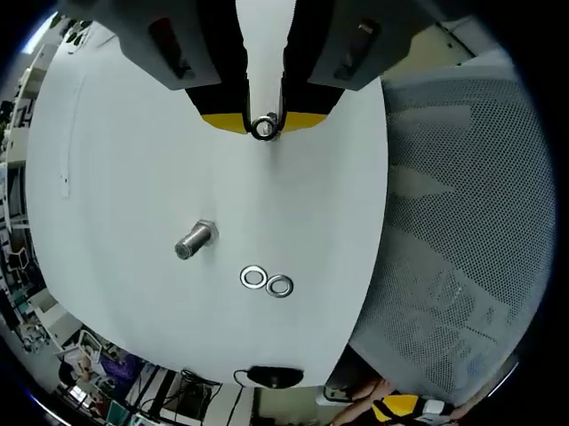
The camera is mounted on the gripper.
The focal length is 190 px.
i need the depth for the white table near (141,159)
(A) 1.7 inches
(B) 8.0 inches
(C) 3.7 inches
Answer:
B
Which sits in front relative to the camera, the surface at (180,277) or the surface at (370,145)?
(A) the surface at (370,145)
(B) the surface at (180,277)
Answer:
A
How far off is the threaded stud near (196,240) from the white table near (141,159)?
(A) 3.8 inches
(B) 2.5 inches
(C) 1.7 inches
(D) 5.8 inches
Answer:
D
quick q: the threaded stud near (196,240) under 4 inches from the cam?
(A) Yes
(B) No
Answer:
B
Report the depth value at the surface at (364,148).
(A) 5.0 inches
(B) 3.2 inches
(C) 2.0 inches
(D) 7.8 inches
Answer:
D
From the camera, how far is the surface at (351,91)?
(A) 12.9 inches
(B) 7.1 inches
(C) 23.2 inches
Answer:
B
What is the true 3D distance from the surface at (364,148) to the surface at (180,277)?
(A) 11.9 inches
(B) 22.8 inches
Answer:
A
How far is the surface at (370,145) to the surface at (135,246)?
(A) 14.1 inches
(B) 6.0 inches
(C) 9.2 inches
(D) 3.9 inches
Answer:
A
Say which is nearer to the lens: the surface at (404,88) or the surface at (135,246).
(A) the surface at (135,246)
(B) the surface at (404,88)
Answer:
B
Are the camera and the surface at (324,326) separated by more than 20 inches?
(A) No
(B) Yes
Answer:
A
